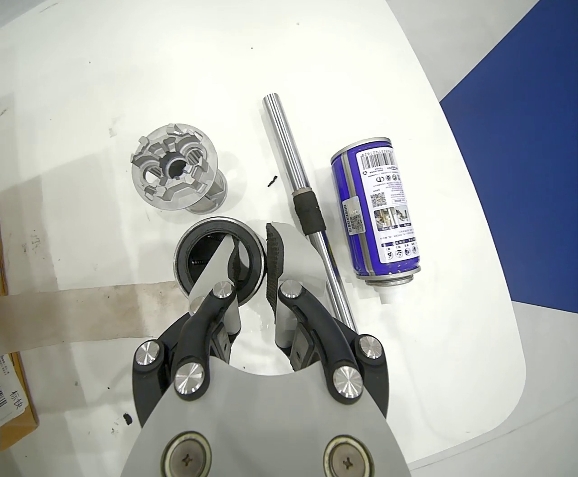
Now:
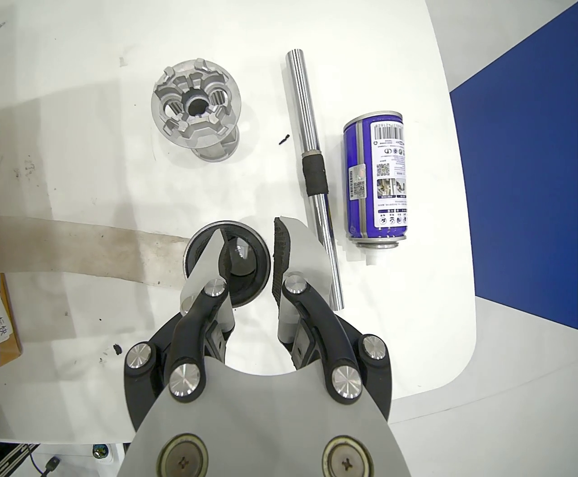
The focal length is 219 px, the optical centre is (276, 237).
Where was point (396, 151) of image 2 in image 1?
[390, 177]
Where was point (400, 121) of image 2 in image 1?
[388, 145]
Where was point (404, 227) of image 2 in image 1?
[416, 258]
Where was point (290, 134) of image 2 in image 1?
[277, 175]
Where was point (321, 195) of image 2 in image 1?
[318, 233]
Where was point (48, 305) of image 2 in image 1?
[59, 376]
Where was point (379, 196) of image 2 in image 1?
[379, 228]
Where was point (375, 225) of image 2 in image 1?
[381, 260]
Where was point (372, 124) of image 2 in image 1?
[358, 154]
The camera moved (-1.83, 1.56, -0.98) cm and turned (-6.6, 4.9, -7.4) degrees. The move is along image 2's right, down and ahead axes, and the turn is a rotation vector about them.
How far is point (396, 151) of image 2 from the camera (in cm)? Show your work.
Same point in image 1: (390, 177)
Lens distortion: too large to triangulate
Depth by eye ~ 14.7 cm
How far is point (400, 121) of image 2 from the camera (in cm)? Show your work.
Same point in image 1: (388, 145)
Lens distortion: too large to triangulate
Depth by eye ~ 14.9 cm
